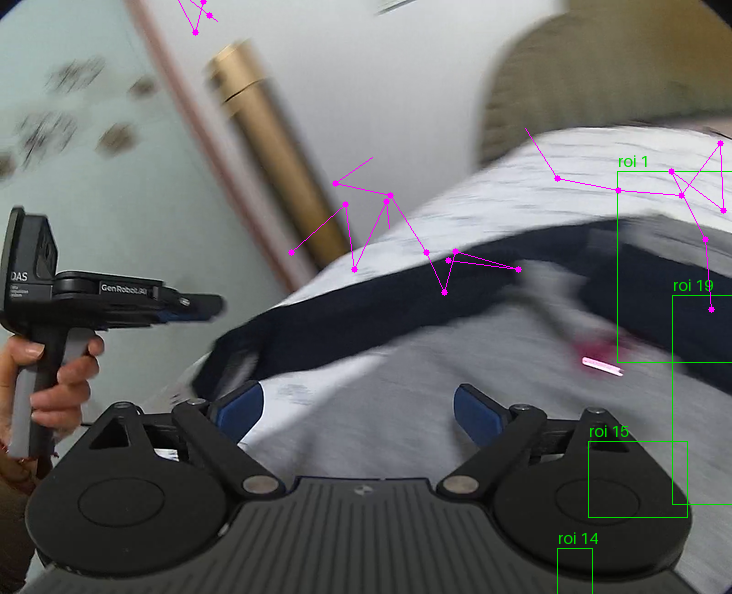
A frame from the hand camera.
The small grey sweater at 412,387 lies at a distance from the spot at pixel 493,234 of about 21.7cm.
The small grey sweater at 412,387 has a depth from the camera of 23.2cm.
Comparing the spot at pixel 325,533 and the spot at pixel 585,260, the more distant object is the spot at pixel 585,260.
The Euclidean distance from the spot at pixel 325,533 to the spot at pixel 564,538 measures 3.9cm.
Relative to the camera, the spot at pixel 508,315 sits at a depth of 24.7cm.
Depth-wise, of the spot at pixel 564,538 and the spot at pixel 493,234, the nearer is the spot at pixel 564,538.
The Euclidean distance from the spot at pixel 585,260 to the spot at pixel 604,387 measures 11.1cm.
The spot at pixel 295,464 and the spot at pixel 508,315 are 19.3cm apart.
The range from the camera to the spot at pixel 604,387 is 15.3cm.
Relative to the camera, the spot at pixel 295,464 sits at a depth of 21.9cm.
